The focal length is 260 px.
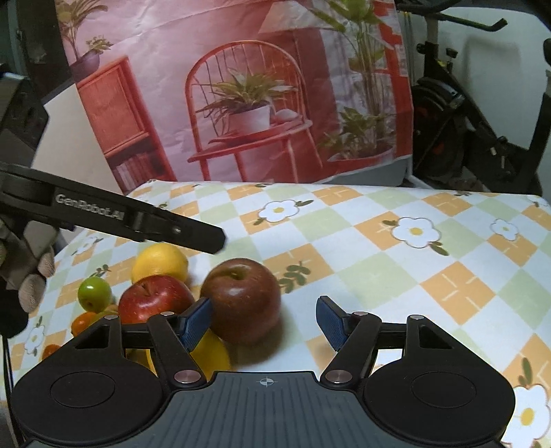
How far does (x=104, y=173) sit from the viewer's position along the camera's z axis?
1.018 meters

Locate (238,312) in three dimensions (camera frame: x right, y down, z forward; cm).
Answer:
(-1.7, 4.5, 16.0)

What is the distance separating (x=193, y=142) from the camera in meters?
0.800

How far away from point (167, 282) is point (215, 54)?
77.4 centimetres

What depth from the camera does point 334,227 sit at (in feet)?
0.936

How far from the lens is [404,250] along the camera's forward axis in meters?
0.228

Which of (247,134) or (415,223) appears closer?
(415,223)

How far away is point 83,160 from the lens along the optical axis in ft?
3.120

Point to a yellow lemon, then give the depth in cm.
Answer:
(159, 261), 23.7 cm

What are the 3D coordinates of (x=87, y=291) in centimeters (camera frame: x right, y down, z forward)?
(-20.2, 5.7, 24.0)

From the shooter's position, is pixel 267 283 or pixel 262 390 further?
pixel 267 283

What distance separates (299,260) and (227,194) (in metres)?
0.218

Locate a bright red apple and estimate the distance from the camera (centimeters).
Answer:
(154, 298), 18.5 centimeters

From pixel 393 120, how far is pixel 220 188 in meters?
0.865

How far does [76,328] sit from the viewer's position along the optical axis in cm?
20.3

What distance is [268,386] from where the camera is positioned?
53mm

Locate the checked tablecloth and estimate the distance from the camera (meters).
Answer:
(396, 275), 0.207 meters

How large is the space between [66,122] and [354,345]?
1342 mm

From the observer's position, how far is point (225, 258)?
0.950ft

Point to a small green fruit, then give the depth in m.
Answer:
[93, 293], 0.240 m

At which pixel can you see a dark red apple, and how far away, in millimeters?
[242, 299], 162 millimeters

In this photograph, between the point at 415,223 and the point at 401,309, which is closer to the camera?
the point at 401,309
